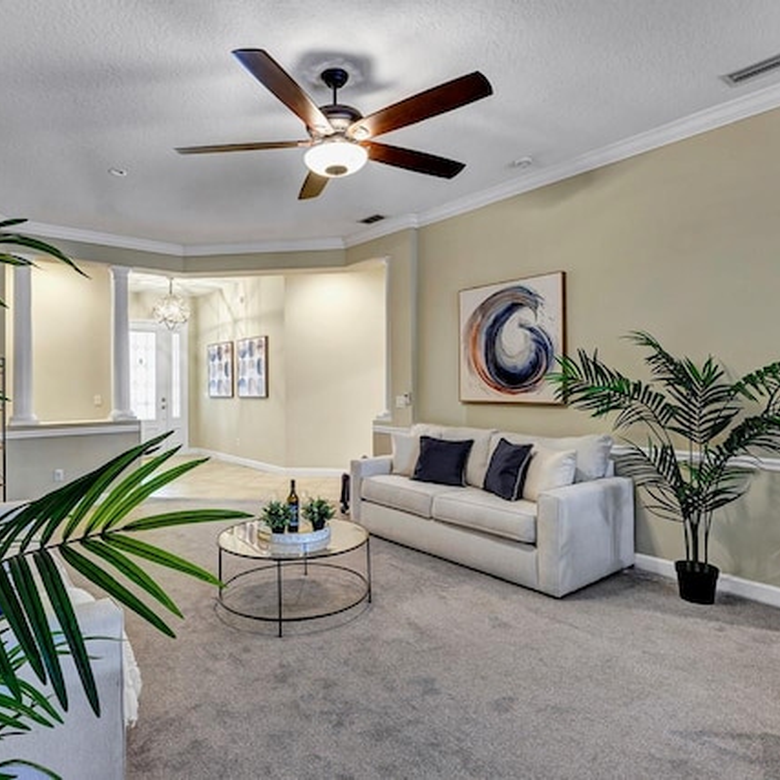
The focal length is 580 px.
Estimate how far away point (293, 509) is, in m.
3.141
